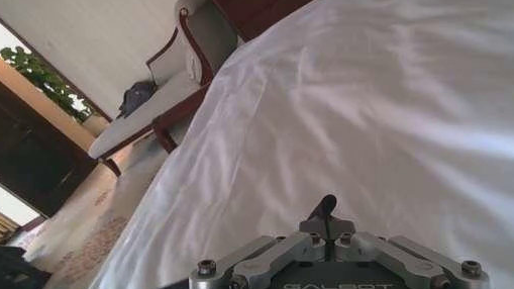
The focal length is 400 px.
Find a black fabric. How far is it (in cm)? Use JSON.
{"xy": [142, 90], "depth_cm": 379.0}
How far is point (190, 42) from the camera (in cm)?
293.0
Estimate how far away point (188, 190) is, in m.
0.90
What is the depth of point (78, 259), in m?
2.92
